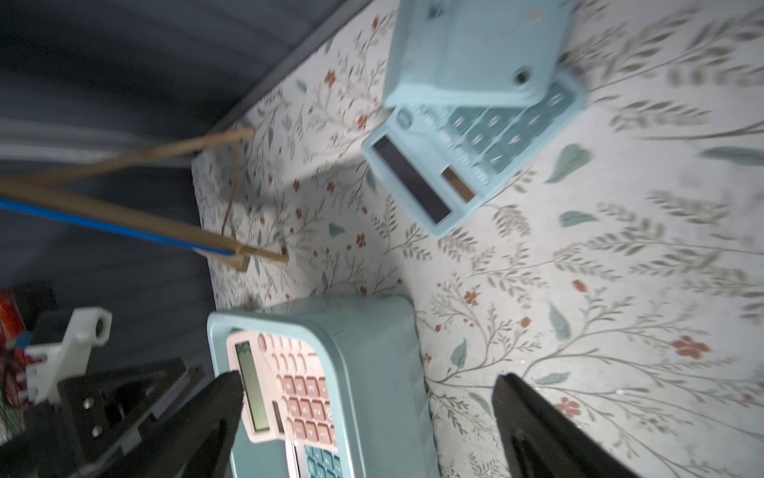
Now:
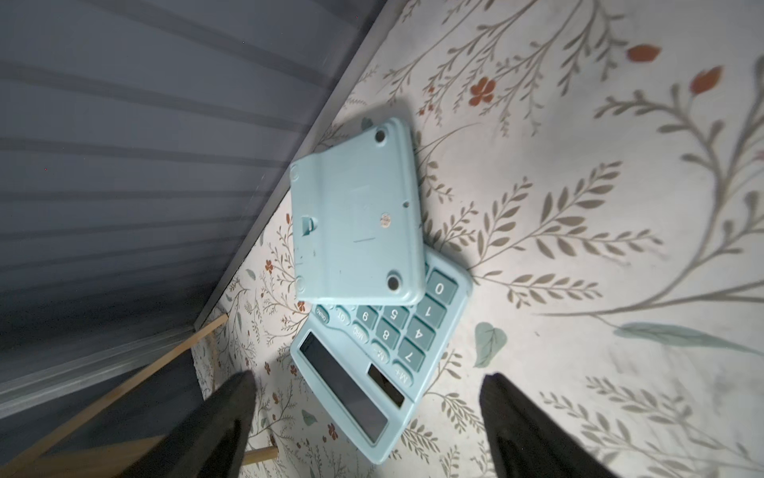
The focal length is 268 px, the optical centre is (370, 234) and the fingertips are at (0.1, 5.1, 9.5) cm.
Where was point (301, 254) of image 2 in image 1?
[418, 39]
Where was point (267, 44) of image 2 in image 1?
out of view
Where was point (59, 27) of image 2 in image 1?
out of view
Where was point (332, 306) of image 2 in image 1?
[422, 109]
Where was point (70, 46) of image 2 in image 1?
out of view
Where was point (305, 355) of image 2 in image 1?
[378, 151]
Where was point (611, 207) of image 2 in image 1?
out of view
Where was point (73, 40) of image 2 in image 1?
out of view
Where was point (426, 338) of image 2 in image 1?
[520, 144]
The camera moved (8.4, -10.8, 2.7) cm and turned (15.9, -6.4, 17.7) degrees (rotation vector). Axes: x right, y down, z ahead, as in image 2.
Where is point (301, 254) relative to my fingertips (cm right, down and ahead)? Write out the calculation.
Same point in image 1: (418, 39)
Lens distortion: small, but non-square pixels can throw off triangulation
Estimated depth ≈ 22.4 cm
Right of the camera = (x - centre x) * depth / focal length = (301 - 370) * 22.4 / 268 = -5.8 cm
Down from the camera = (y - centre y) * depth / focal length = (254 - 234) * 22.4 / 268 = 1.7 cm
From the fingertips = (right, down, depth) - fingertips = (-5.8, 1.7, 22.4) - (0.1, 5.1, 9.5) = (-5.9, -3.4, 12.9) cm
Between the fingers? no
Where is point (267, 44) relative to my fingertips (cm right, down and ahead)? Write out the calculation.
Same point in image 1: out of view, so can't triangulate
Estimated depth ≈ 18.6 cm
Right of the camera ≈ -7.1 cm
Down from the camera ≈ -12.3 cm
From the fingertips = (right, down, depth) - fingertips = (-7.1, -12.3, 18.6) - (0.1, 5.1, 9.5) = (-7.2, -17.4, 9.1) cm
Between the fingers? no
